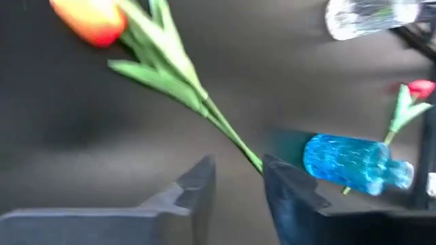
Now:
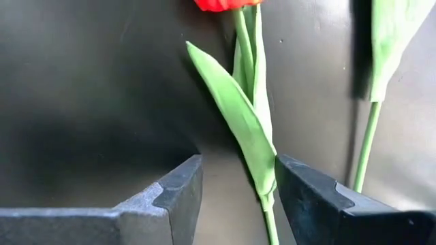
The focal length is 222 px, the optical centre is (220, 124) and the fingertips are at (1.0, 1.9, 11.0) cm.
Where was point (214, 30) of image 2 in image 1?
[116, 46]
